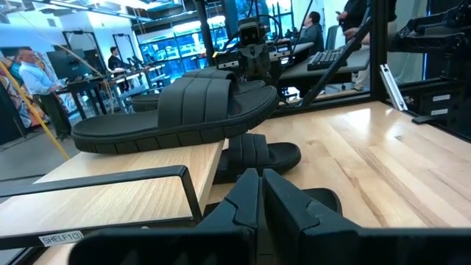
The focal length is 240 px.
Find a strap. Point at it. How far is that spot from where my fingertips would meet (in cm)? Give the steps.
Where the fingertips would meet: pixel (259, 176), depth ≈ 11.0 cm
Strap: pixel (193, 100), depth ≈ 26.3 cm
Forward = object depth - fingertip depth = 26.3 - 11.0 = 15.3 cm
Right of the fingertips ≈ -5.8 cm
Down from the fingertips ≈ -5.7 cm
Straight-line distance = √(forward² + right² + down²) = √(15.3² + (-5.8)² + (-5.7)²) = 17.3 cm
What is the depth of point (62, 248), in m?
0.392
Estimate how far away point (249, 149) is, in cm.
45.9
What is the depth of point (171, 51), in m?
4.328
